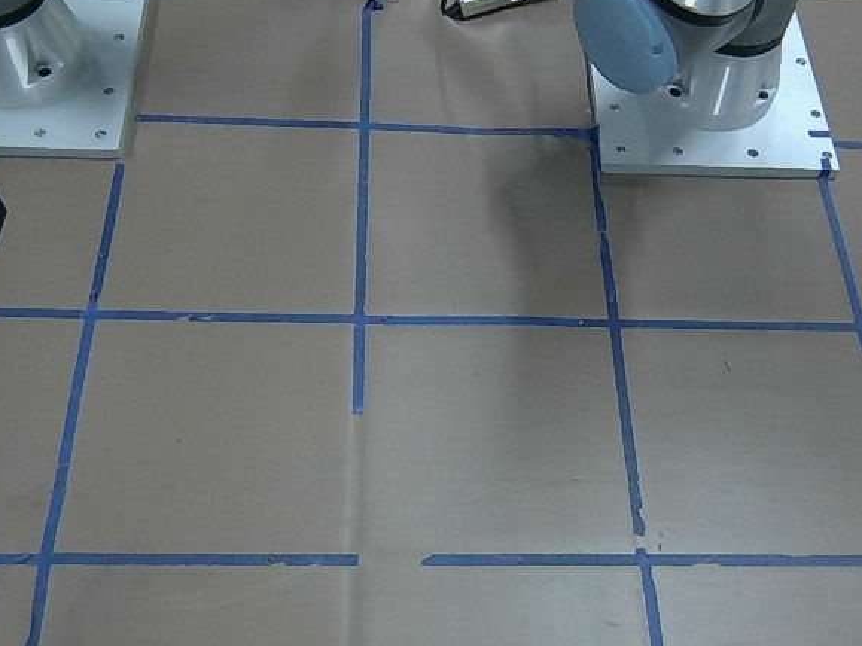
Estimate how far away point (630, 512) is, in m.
0.89
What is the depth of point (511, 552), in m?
0.86
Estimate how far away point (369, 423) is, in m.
0.91
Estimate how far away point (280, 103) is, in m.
1.10
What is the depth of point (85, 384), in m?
0.92
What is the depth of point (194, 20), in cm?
115.9
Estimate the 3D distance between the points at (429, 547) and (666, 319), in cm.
32.7
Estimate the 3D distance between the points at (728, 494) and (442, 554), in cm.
25.5
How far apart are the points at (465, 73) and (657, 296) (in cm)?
34.6
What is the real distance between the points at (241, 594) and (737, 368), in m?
0.49
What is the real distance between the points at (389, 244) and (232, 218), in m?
0.16
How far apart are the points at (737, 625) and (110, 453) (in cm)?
54.5
